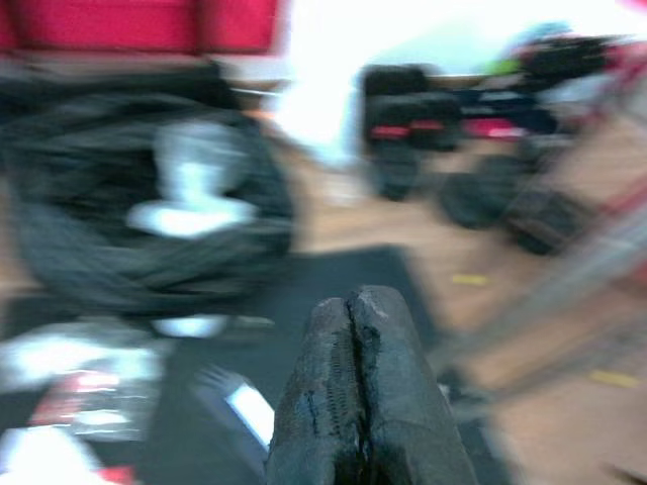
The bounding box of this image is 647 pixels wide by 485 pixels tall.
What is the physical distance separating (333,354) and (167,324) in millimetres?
733

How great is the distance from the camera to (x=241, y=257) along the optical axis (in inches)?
27.56

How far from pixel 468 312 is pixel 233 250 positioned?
0.537 meters

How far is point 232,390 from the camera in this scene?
709mm

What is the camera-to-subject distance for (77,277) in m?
0.568

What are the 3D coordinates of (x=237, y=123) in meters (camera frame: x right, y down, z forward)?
(-0.167, -0.214, 0.746)

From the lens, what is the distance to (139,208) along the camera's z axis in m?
0.761

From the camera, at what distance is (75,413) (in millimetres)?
631

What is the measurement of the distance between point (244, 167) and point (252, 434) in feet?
1.559

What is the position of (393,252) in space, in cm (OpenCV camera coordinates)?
(15.5, 2.7, 96.9)

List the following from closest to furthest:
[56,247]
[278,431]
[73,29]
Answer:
1. [278,431]
2. [56,247]
3. [73,29]

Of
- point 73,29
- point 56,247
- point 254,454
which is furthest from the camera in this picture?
point 73,29

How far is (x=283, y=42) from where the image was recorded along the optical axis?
1.044 meters

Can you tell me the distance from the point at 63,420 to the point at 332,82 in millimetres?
895

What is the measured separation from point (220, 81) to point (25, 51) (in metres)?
0.423

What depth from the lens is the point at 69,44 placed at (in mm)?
862

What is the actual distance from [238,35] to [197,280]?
0.638 meters

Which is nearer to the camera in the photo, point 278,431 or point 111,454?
point 278,431

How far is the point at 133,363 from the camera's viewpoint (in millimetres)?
684

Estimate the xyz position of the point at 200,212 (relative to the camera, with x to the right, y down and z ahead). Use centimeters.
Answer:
(-22.3, -4.9, 71.3)

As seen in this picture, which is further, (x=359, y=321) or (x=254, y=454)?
(x=254, y=454)

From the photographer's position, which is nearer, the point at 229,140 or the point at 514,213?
the point at 229,140

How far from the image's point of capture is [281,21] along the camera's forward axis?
3.277 feet
